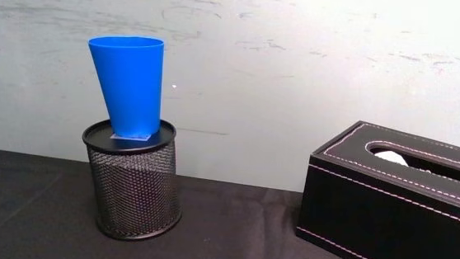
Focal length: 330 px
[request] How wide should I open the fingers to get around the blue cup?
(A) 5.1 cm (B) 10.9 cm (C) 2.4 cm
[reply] (A) 5.1 cm
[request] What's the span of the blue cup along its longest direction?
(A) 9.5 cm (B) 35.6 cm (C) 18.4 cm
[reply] (A) 9.5 cm
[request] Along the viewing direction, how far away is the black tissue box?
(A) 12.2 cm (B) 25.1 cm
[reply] (B) 25.1 cm
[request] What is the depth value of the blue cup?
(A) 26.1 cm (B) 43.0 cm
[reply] (A) 26.1 cm
